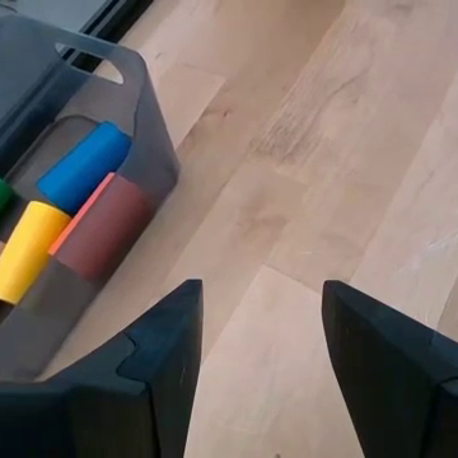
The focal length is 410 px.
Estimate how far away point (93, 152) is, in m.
0.256
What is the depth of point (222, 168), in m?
0.270
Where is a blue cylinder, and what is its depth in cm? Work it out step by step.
Position in the image: (69, 183)
Opposite edges: (51, 202), (121, 132)
Span in the image = √((121 - 51)² + (202 - 132)²) = 99 px
True span ≈ 6.1 cm
Distance = focal length × true span / span in the image = 410 × 6.1 / 99 = 25.3 cm
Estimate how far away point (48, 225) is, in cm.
24.5
